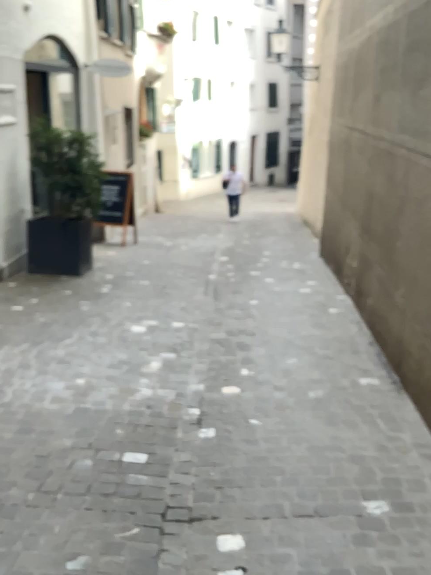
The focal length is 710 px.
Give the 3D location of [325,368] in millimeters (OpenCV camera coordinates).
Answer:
(700, 519, 4545)

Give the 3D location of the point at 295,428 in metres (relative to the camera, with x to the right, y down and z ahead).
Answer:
(0.41, 0.72, 3.64)

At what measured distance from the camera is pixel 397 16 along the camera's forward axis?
14.2 ft

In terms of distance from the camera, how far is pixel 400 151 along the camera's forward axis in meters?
4.24

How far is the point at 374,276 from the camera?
4902 millimetres

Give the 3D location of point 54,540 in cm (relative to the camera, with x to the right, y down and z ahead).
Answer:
(-59, 92, 261)

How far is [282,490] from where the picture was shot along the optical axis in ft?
9.87

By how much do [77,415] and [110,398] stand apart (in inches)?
11.3

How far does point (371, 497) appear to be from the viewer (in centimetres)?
293

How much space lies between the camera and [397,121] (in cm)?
431

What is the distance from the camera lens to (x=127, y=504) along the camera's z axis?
290cm

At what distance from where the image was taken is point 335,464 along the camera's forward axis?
3227 millimetres

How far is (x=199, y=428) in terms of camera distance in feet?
12.0
